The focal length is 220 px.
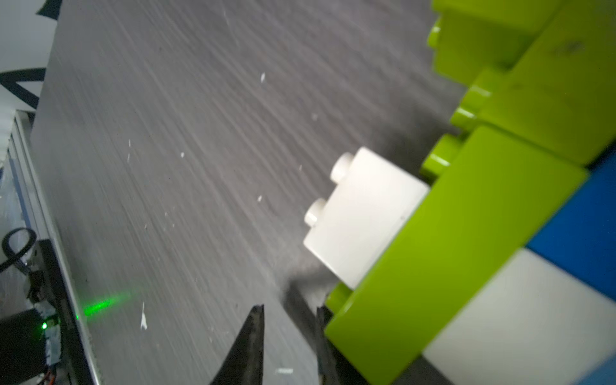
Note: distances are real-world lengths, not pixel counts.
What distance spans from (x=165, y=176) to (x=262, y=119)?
0.09 meters

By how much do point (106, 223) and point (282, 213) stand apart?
181mm

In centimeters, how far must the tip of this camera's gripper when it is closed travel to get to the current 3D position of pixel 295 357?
2.2

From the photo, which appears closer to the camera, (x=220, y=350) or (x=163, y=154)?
(x=220, y=350)

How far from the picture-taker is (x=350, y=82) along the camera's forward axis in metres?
0.09

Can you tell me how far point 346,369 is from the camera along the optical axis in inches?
2.51

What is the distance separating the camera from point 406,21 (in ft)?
0.25

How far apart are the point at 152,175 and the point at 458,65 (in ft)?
0.58

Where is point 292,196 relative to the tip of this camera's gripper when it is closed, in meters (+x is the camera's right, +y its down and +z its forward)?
(-0.008, -0.050, 0.006)

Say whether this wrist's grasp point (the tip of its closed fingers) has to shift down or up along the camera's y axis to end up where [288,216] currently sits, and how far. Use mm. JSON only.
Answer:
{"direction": "up", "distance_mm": 41}

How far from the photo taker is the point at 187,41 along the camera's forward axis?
0.438 feet

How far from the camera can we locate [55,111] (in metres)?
0.25

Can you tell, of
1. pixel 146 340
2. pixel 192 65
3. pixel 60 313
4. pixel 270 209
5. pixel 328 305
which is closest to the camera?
pixel 328 305

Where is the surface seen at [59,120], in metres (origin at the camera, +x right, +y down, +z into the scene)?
(-0.267, -0.076, 0.238)

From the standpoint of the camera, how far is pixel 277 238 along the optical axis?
0.342 ft

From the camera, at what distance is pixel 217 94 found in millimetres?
122

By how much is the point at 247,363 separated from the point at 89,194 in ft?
0.76

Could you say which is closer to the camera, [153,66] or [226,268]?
[226,268]

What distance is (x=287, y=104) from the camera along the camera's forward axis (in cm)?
10.1

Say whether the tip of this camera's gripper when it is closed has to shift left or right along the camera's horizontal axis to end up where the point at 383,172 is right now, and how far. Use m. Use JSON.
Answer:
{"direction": "right", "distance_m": 0.018}

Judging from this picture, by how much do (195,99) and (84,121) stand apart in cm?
16.0

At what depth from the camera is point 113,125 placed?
0.18 meters

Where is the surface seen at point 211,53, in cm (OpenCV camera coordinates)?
(-5.0, -7.5, 12.4)

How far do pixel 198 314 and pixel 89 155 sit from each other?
0.18m

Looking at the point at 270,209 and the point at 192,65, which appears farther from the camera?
the point at 192,65

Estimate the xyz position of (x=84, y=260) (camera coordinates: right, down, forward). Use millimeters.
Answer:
(-213, 62, 212)

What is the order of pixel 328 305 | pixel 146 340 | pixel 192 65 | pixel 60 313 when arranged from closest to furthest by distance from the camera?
pixel 328 305, pixel 192 65, pixel 146 340, pixel 60 313
